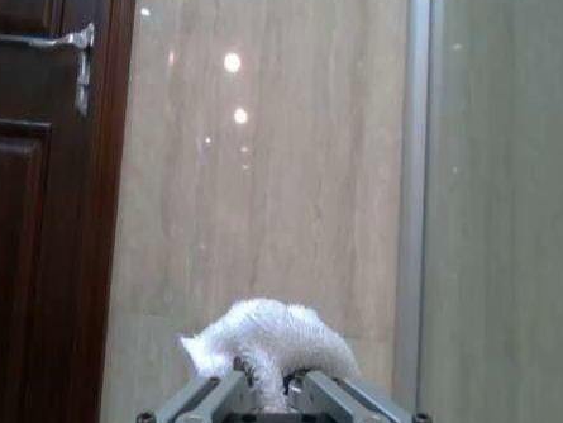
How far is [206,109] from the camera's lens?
29.23 inches

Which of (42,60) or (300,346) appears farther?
(42,60)

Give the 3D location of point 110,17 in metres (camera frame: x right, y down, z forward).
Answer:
(-0.311, -0.266, 0.734)

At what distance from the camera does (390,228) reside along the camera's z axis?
29.30 inches

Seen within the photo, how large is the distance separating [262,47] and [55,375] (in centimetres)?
62.1

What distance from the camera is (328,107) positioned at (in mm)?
761

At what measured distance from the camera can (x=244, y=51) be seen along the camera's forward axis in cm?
76.0

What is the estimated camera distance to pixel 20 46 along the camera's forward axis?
2.708 feet

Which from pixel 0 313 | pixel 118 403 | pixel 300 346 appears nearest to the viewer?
pixel 300 346

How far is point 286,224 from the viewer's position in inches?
28.76

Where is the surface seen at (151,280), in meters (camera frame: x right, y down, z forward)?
(-0.228, 0.090, 0.700)

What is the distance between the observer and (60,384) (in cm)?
76.2

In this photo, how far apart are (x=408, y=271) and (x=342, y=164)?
0.180 metres

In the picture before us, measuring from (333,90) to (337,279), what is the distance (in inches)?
10.12

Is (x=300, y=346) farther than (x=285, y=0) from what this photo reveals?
No

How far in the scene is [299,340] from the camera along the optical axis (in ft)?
0.645

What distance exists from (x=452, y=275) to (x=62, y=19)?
0.854m

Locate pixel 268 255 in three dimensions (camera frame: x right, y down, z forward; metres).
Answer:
(-0.022, 0.057, 0.722)

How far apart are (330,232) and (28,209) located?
60.2 cm

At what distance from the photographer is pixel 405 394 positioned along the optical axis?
681 millimetres

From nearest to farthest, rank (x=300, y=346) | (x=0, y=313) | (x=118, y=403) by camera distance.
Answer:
(x=300, y=346)
(x=118, y=403)
(x=0, y=313)

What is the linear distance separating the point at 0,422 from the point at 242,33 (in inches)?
28.81
